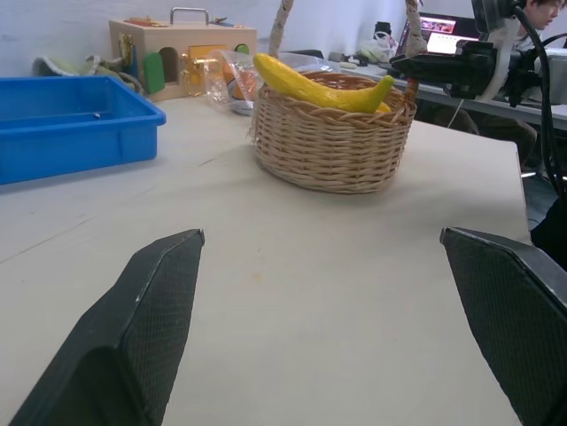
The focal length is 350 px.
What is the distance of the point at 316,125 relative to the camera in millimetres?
387

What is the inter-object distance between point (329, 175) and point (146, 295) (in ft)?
1.19

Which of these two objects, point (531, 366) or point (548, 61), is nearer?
point (531, 366)

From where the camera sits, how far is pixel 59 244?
1.005 feet

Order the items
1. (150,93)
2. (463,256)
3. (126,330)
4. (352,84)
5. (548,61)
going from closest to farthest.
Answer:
1. (126,330)
2. (463,256)
3. (548,61)
4. (352,84)
5. (150,93)

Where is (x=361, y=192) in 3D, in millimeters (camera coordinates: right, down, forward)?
(97, -28, 435)

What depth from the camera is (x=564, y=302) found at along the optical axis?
0.197ft

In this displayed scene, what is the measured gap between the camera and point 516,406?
0.07 m

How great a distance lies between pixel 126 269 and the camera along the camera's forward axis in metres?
0.07

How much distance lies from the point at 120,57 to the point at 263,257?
656 millimetres

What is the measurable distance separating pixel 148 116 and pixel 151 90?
0.33 meters

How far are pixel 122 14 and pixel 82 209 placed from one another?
609 millimetres

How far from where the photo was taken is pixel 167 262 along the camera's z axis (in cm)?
7.5

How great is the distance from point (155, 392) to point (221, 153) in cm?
46.6

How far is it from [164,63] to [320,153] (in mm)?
508

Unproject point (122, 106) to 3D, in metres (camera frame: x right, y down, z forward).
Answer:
(-0.253, -0.171, 0.548)

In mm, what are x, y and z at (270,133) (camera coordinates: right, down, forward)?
(-15, -100, 432)

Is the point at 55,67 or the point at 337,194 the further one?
the point at 55,67

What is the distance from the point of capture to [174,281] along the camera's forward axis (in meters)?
0.08

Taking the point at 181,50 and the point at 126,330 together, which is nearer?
the point at 126,330

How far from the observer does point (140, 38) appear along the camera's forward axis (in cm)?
69.1

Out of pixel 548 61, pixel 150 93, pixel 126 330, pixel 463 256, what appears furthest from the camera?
pixel 150 93

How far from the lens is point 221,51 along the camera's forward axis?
2.280 ft
